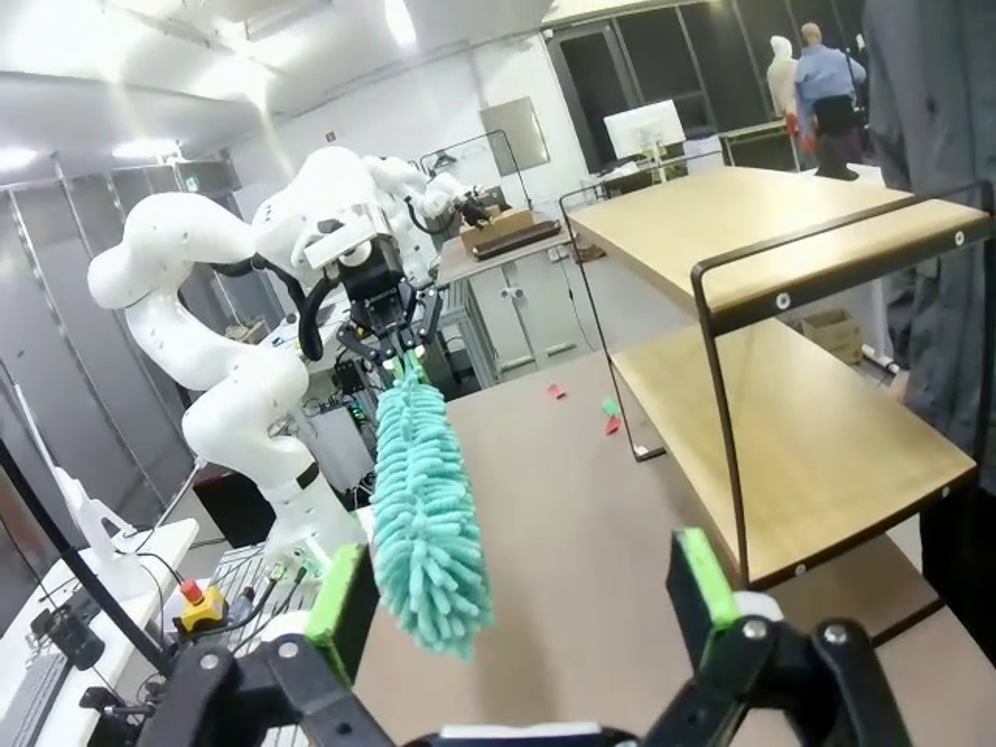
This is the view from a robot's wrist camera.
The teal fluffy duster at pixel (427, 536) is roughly 0.06 metres across.
